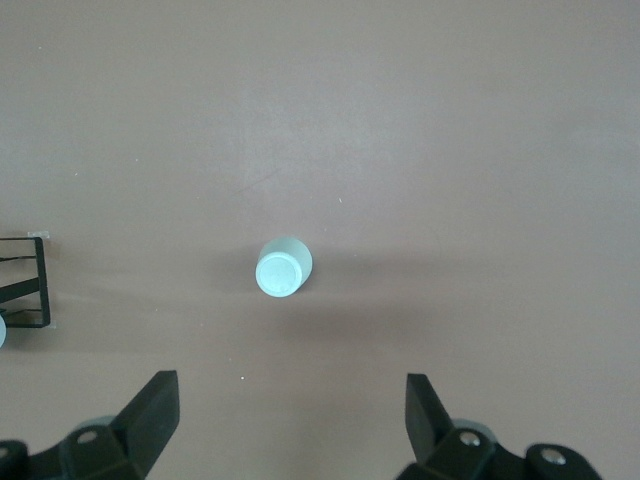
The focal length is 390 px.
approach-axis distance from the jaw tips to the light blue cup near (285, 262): 11.7 in
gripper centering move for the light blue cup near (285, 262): Left 1.2 in and up 0.0 in
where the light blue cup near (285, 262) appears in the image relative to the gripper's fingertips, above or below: Above
